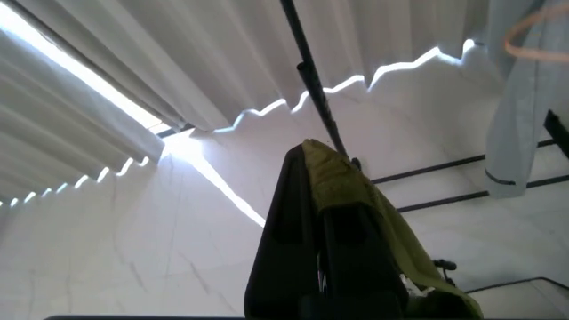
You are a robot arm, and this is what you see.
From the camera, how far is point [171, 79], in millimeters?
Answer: Maybe 1411 millimeters.
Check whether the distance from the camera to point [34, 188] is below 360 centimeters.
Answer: Yep
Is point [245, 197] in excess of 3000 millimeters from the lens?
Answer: Nope
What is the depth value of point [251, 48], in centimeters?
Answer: Somewhere near 132.4 centimeters.
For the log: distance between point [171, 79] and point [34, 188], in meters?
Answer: roughly 1.493 meters
